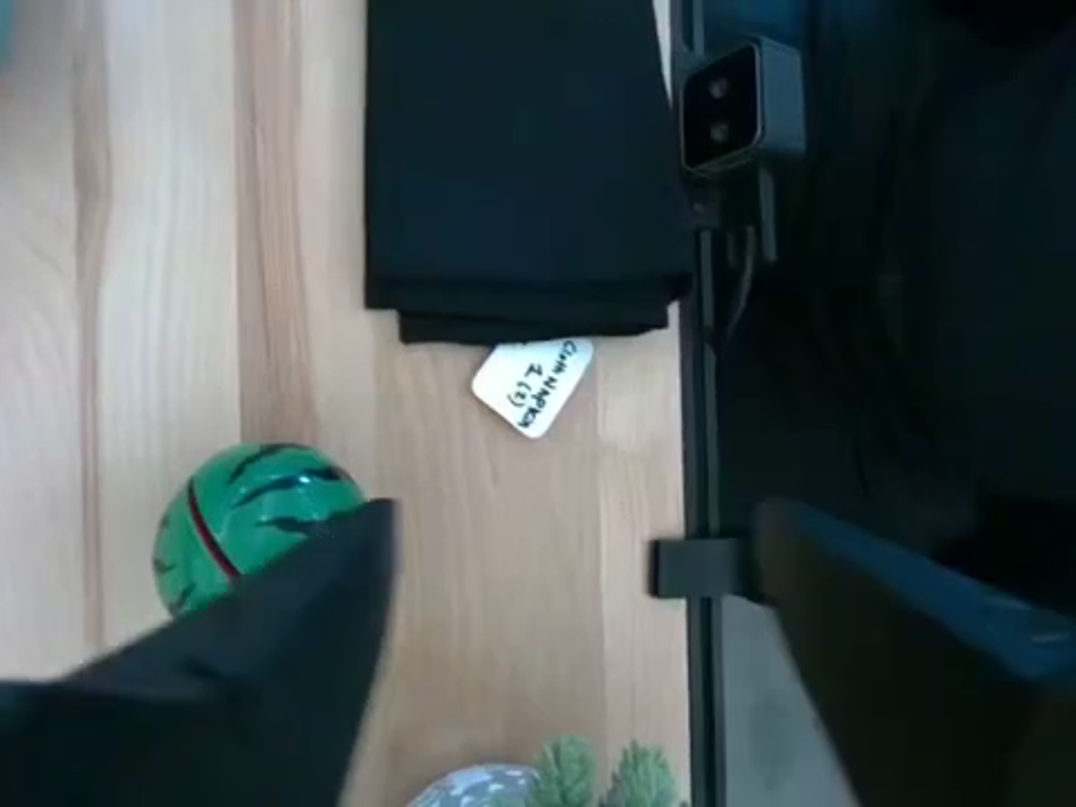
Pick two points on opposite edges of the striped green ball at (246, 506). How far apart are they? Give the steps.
Physical size ≈ 5.3 cm
Endpoints: (153, 567), (324, 456)
Size in pixels = √((324 − 153)² + (567 − 456)²) = 204 px
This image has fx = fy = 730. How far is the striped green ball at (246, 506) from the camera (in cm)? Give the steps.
Depth = focal length × physical size / size in pixels = 730 × 5.3 / 204 = 19.0 cm
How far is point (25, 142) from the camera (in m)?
0.21
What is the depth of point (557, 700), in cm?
29.1
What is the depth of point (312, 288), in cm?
25.0
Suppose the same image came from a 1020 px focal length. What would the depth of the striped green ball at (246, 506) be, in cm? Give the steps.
Depth = focal length × physical size / size in pixels = 1020 × 5.3 / 204 = 26.5 cm
